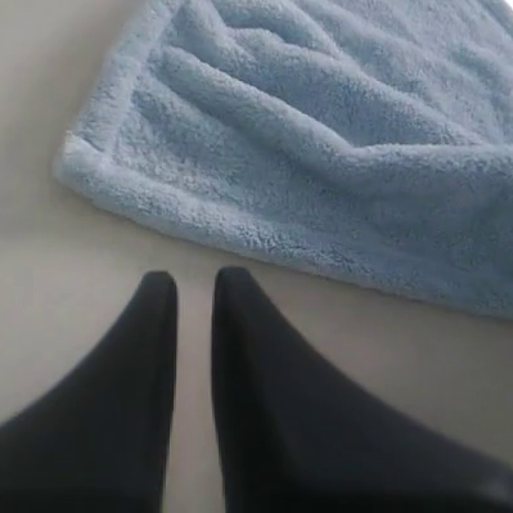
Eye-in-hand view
Give the depth of the towel at pixel (x=340, y=140) relative to the camera.
About 29.2 centimetres.
How far to the side of the end effector does the towel at pixel (x=340, y=140) lie?
6.5 centimetres right.
